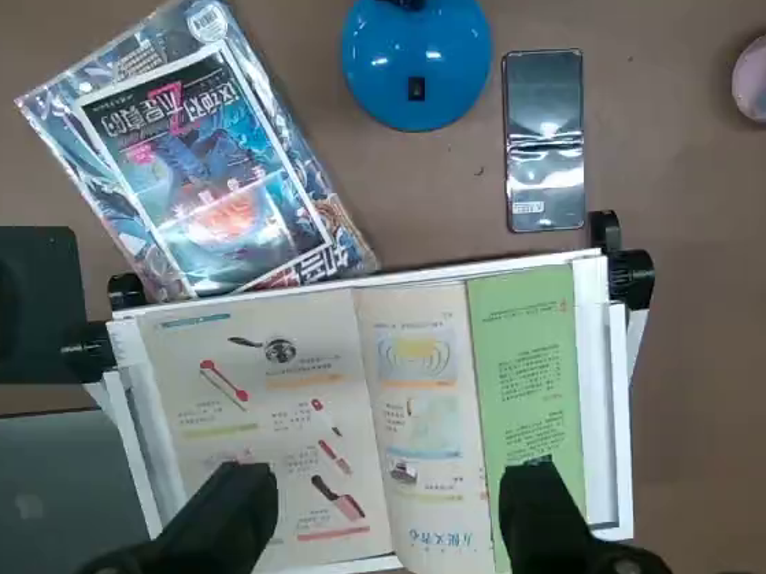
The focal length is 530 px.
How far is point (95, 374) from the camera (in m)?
0.42
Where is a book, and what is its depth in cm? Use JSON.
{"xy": [393, 400], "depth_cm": 40.8}
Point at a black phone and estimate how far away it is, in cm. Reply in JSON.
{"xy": [547, 140], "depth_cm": 50.7}
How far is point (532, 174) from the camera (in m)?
0.51
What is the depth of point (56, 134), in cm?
49.2
